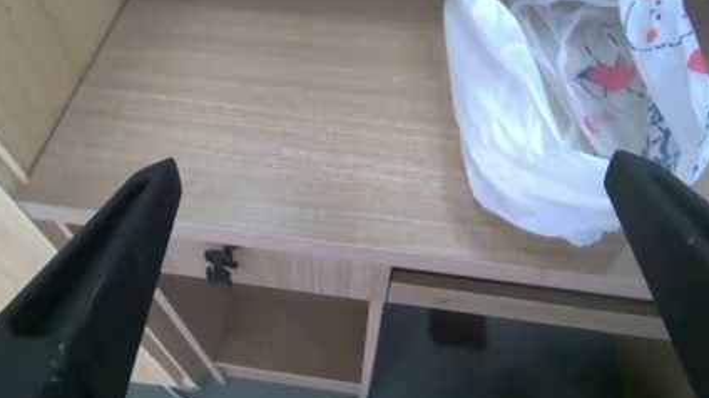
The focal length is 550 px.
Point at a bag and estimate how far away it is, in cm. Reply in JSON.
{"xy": [574, 71], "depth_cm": 52.4}
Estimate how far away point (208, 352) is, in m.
0.905
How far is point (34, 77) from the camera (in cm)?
45.2
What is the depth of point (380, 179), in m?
0.460
